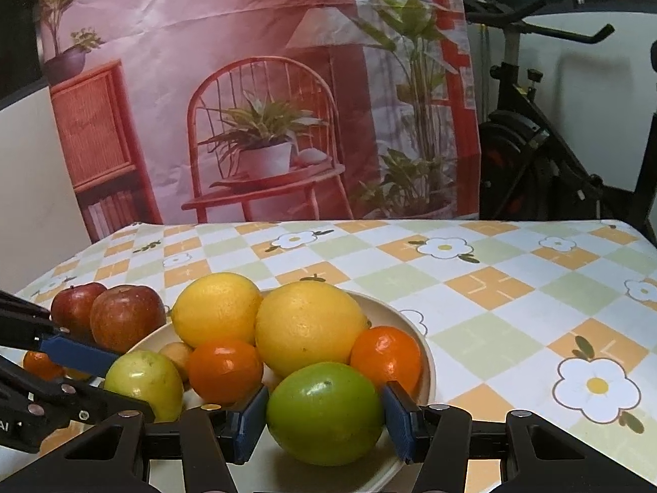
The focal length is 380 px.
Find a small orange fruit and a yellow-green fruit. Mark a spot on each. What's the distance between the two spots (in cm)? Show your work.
Small orange fruit: at (386, 353), depth ≈ 17.5 cm
Yellow-green fruit: at (307, 323), depth ≈ 18.3 cm
Difference across the image ≈ 4.0 cm
Depth difference = 18.3 - 17.5 = 0.8 cm
Distance = √(difference across the image² + depth difference²) = √(4.0² + 0.8²) = 4.1 cm
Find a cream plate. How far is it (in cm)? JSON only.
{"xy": [271, 469], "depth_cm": 16.5}
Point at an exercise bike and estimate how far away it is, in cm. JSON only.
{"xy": [531, 178], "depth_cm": 106.1}
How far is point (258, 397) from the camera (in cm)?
12.5
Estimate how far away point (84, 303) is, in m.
0.263
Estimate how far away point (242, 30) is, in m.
0.765
